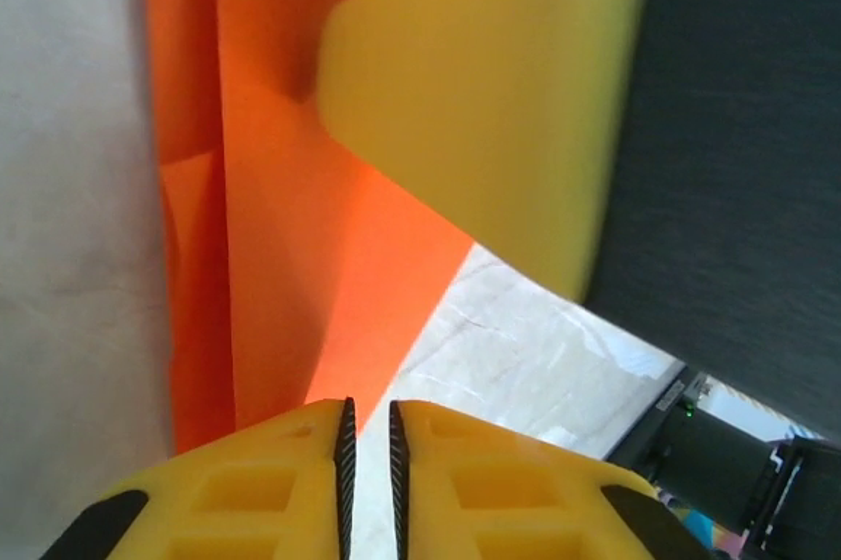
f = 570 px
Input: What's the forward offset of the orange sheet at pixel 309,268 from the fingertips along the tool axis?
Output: 0.9 cm
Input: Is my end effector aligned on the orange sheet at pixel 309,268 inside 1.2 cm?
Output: nope
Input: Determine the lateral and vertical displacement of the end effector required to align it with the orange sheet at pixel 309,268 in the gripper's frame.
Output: left: 1.0 cm and up: 2.5 cm
